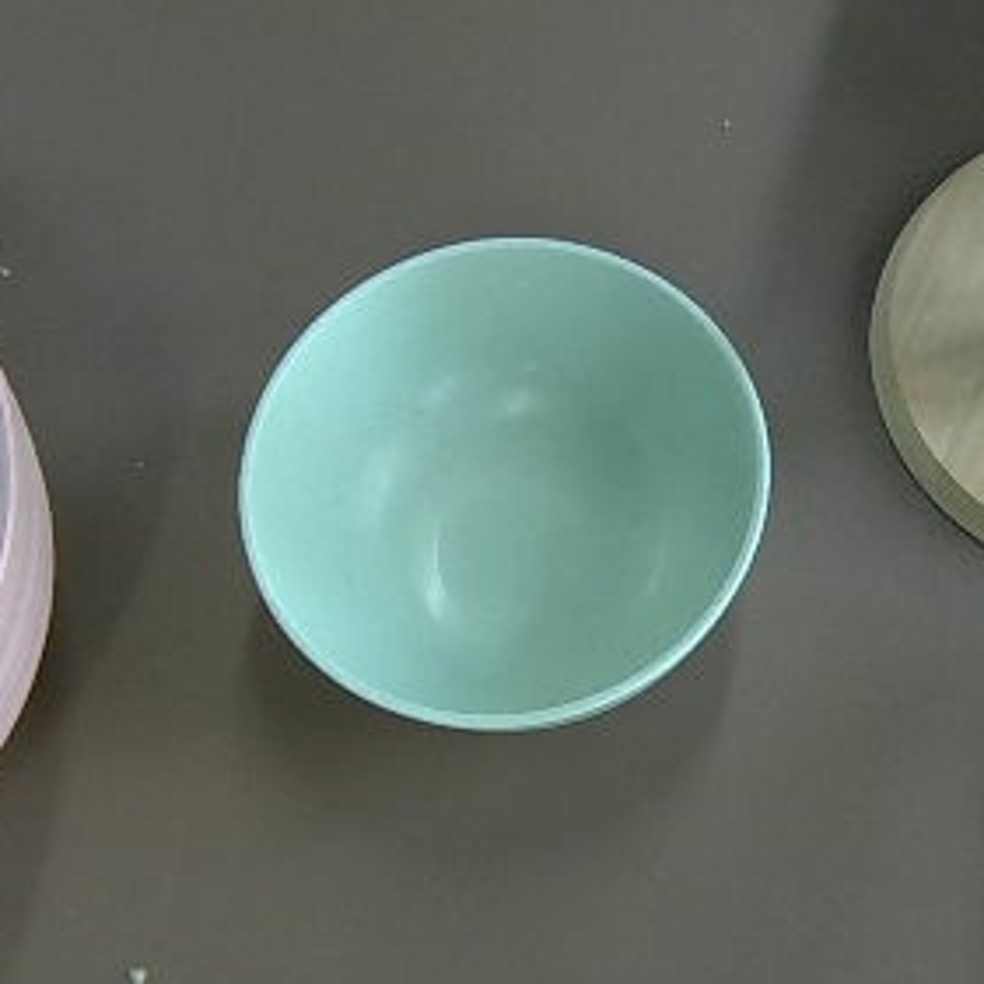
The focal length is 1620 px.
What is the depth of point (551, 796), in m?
0.439
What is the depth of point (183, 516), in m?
0.469
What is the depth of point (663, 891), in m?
0.429
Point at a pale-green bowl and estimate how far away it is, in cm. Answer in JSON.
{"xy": [506, 453], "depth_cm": 45.9}
